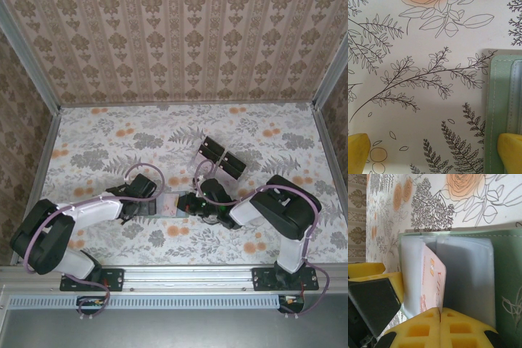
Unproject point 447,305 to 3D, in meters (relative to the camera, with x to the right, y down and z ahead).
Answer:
(0.010, 0.034, 0.109)

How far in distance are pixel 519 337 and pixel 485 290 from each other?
26 millimetres

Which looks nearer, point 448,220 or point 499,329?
point 499,329

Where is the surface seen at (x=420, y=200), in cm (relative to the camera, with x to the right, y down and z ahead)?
(-1.6, -6.5, 15.1)

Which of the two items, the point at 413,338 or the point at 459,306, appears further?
the point at 459,306

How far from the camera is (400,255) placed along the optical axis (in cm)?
20.0

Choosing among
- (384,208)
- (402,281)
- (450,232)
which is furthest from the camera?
(384,208)

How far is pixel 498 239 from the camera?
0.074 m

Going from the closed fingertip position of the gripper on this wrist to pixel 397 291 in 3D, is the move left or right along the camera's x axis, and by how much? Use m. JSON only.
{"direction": "left", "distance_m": 0.043}

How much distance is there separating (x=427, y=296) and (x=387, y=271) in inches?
6.90

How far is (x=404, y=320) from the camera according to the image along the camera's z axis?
195mm

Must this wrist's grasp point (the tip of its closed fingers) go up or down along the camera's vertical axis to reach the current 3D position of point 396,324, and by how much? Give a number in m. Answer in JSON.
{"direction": "down", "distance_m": 0.066}

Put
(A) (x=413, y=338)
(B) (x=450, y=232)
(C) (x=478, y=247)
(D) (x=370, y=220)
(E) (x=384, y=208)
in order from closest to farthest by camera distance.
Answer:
(A) (x=413, y=338)
(C) (x=478, y=247)
(B) (x=450, y=232)
(E) (x=384, y=208)
(D) (x=370, y=220)

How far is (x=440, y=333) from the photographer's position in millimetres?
63

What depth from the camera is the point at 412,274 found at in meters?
0.148

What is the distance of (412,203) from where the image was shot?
16.7 cm

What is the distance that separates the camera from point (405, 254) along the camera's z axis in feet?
0.514

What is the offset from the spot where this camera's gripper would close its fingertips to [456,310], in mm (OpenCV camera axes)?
(12, 0, 7)

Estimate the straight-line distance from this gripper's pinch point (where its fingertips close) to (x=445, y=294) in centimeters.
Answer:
2.1

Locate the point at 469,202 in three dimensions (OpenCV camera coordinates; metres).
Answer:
(0.023, -0.038, 0.092)

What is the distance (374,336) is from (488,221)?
0.471 ft

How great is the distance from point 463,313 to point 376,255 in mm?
307

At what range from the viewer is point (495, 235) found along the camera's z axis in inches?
2.95

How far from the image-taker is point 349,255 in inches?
22.21

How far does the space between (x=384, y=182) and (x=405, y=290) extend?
0.233 metres

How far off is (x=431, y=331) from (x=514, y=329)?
4.0 centimetres

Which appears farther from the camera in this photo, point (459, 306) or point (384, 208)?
point (384, 208)
